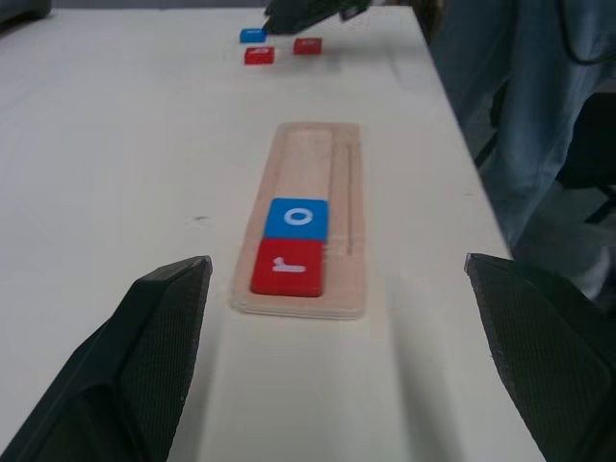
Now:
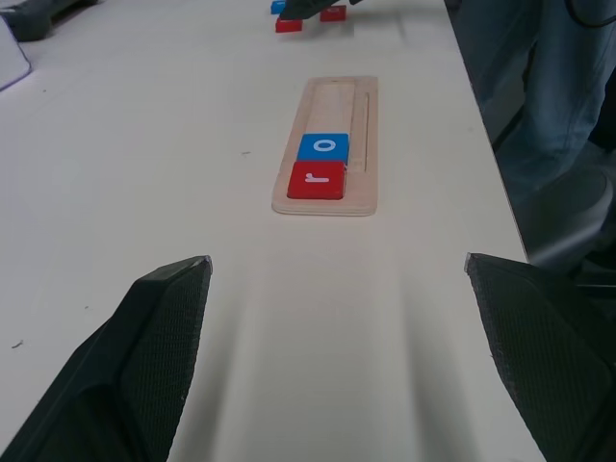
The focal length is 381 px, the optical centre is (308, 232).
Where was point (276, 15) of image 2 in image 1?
[245, 45]
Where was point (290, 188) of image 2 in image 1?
[254, 277]
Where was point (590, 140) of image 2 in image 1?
[557, 179]
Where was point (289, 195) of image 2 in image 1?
[253, 289]
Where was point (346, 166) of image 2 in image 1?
[325, 246]
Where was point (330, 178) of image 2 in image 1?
[306, 266]
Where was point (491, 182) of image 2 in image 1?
hidden
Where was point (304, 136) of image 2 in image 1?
[273, 201]
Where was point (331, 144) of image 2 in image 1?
[306, 215]
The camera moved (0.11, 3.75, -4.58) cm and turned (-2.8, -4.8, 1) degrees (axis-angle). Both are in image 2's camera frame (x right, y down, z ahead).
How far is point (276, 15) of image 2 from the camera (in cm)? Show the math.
In image 1: (245, 45)
Lens distortion: small
Without the rotation = (245, 45) rotated by (2.8, 4.8, -1) degrees = (273, 24)
Shift in y = 24 - 15 = 9 px, too small to triangulate
Estimated depth ≈ 46.8 cm
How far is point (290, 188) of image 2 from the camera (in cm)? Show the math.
In image 1: (254, 277)
Lens distortion: small
Without the rotation = (254, 277) rotated by (2.8, 4.8, -1) degrees = (287, 259)
Shift in y = 259 - 188 = 71 px
Pixels from centre = 259 - 232 = 27 px
Depth = (focal length * move down - pixels from centre * move ahead) / shift = (381 * 3.75 - 27 * (-4.58)) / 71 = (1428.75 - (-123.66)) / 71 = 1552.41 / 71 = 21.9 cm
